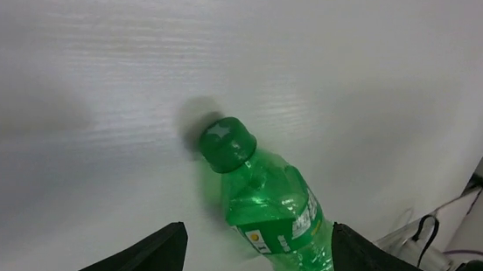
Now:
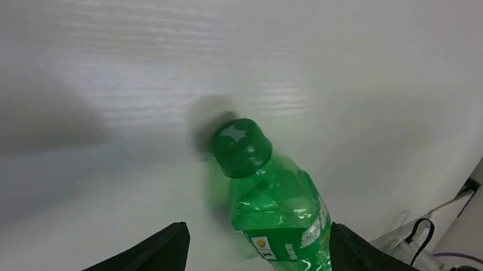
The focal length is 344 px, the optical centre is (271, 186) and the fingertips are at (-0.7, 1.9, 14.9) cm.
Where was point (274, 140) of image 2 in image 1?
[261, 138]
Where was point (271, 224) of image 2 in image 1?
[263, 217]
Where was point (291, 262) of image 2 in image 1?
[286, 254]
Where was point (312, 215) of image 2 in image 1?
[300, 205]
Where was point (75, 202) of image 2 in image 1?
[75, 201]
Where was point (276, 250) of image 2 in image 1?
[269, 243]
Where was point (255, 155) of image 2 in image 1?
[239, 149]
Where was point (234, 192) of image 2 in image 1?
[226, 189]
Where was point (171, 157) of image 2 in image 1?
[164, 157]
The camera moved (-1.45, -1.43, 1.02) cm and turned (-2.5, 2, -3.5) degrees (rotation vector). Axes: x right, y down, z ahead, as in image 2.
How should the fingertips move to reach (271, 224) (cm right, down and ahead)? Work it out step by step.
Same point in image 1: (263, 217)
Lens distortion: small
Without the rotation = (263, 217) rotated by (2.5, -2, 3.5) degrees = (250, 201)
Shift in y = 201 - 224 = -23 px
Pixels from centre = 201 - 186 = 15 px
Depth = (focal length · move down - pixels from centre · move ahead) / shift = (344 · (-1.43) - 15 · 1.02) / (-23) = (-491.92 - 15.3) / (-23) = -507.22 / (-23) = 22.1 cm
Right of the camera = (x - centre x) · depth / focal length = (271 - 271) · 22.1 / 344 = 0.0 cm
Down from the camera = (y - centre y) · depth / focal length = (224 - 186) · 22.1 / 344 = 2.4 cm
From the fingertips = (right, down, depth) - fingertips = (0.0, 2.4, 22.1) - (-0.7, 1.9, 14.9) = (0.7, 0.5, 7.2) cm
Between the fingers? no
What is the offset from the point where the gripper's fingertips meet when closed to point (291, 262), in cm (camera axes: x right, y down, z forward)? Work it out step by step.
Same point in image 1: (286, 254)
Lens distortion: small
Without the rotation = (286, 254) rotated by (2.5, -2, 3.5) degrees = (270, 239)
Shift in y = 239 - 262 = -23 px
Pixels from centre = 239 - 186 = 53 px
Depth = (focal length · move down - pixels from centre · move ahead) / shift = (344 · (-1.43) - 53 · 1.02) / (-23) = (-491.92 - 54.06) / (-23) = -545.98 / (-23) = 23.7 cm
Right of the camera = (x - centre x) · depth / focal length = (291 - 271) · 23.7 / 344 = 1.4 cm
Down from the camera = (y - centre y) · depth / focal length = (262 - 186) · 23.7 / 344 = 5.2 cm
From the fingertips = (right, down, depth) - fingertips = (1.4, 5.2, 23.7) - (-0.7, 1.9, 14.9) = (2.1, 3.3, 8.8) cm
Between the fingers? no
